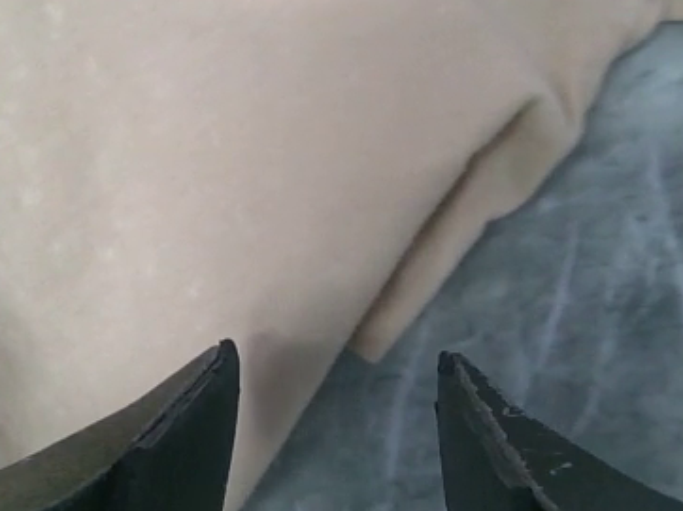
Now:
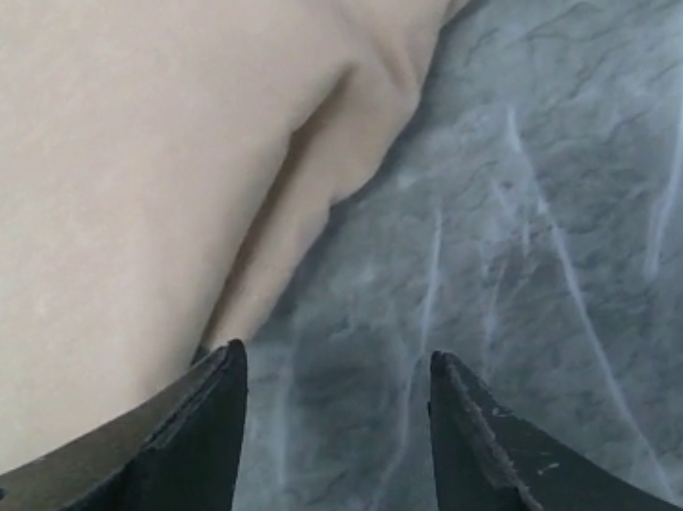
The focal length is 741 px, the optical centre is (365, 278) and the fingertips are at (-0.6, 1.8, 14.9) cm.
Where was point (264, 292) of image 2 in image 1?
[415, 298]
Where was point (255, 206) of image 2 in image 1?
[423, 219]
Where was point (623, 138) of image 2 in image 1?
out of view
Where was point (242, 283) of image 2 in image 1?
[397, 288]
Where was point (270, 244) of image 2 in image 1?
[429, 254]
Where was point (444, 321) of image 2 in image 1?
[565, 340]
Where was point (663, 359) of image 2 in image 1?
out of view
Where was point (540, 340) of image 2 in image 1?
[651, 367]
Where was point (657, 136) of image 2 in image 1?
out of view
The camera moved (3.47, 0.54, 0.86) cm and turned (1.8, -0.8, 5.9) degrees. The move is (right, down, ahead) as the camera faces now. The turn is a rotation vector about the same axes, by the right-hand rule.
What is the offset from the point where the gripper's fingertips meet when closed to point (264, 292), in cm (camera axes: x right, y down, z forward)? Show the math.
Same point in image 1: (415, 298)
Lens distortion: small
Without the rotation = (415, 298) rotated by (-1.8, 0.8, -5.9) degrees = (428, 316)
Shift in x = 428 - 264 = 164 px
Pixels from centre = 428 - 365 = 63 px
Depth = (focal length · move right - pixels from centre · move ahead) / shift = (741 · 3.47 - 63 · 0.86) / 164 = (2571.27 - 54.18) / 164 = 2517.09 / 164 = 15.3 cm
Right of the camera = (x - centre x) · depth / focal length = (264 - 365) · 15.3 / 741 = -2.1 cm
Down from the camera = (y - centre y) · depth / focal length = (292 - 278) · 15.3 / 741 = 0.3 cm
Offset = (right, down, depth) - fingertips = (-2.1, 0.3, 15.3) - (-0.6, 1.8, 14.9) = (-1.5, -1.5, 0.4) cm
Between the fingers? maybe
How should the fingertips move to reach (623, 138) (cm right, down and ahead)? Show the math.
Same point in image 1: out of view, so can't triangulate
Depth by eye ≈ 16.1 cm
Right of the camera = (x - centre x) · depth / focal length = (623 - 365) · 16.1 / 741 = 5.6 cm
Down from the camera = (y - centre y) · depth / focal length = (138 - 278) · 16.1 / 741 = -3.0 cm
Offset = (right, down, depth) - fingertips = (5.6, -3.0, 16.1) - (-0.6, 1.8, 14.9) = (6.2, -4.8, 1.2) cm
Between the fingers? no
